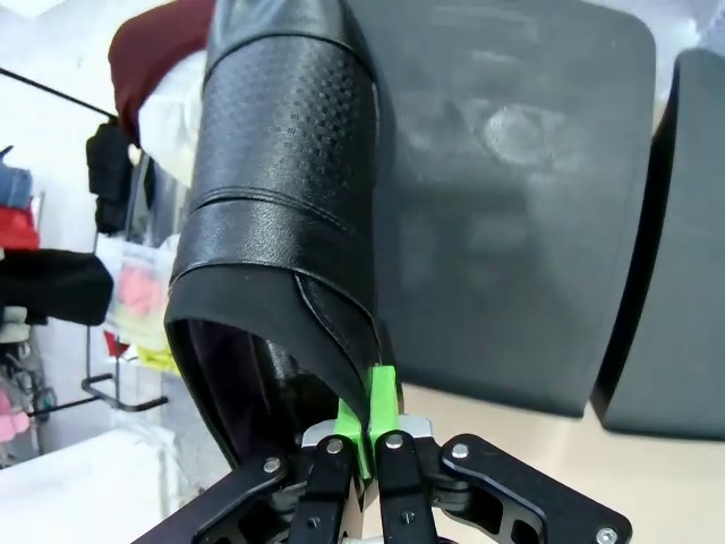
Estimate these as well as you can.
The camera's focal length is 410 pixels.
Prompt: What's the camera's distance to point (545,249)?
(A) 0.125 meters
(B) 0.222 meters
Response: B

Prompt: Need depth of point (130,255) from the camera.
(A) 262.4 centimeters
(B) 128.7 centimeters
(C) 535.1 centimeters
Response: B

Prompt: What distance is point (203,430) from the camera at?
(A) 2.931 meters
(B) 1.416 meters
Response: B

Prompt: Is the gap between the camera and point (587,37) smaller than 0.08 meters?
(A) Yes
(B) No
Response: B

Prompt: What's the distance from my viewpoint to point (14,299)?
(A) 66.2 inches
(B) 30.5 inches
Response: B

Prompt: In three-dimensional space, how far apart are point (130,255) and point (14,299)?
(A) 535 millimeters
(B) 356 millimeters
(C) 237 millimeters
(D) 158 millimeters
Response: A

